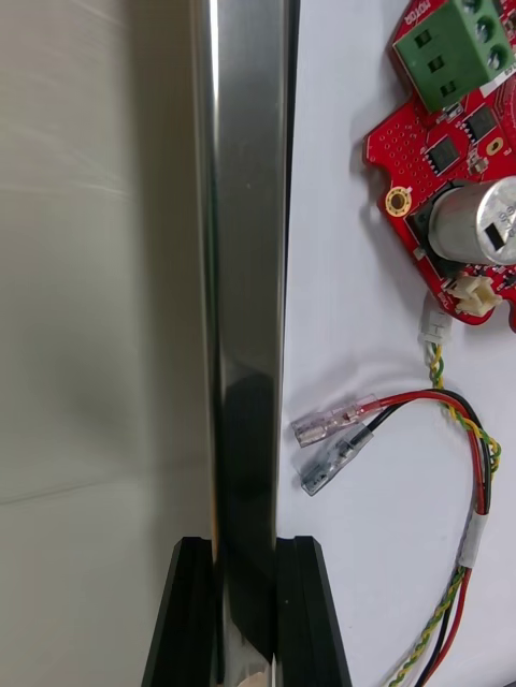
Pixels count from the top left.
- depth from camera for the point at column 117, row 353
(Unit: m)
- 0.10 m
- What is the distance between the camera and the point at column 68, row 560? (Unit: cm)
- 12 cm
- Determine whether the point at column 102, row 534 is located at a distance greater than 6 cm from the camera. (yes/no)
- Yes
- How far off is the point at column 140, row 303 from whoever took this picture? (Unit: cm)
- 10 cm
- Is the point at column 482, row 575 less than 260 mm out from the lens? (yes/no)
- Yes
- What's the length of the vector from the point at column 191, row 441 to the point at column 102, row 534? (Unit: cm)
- 4 cm
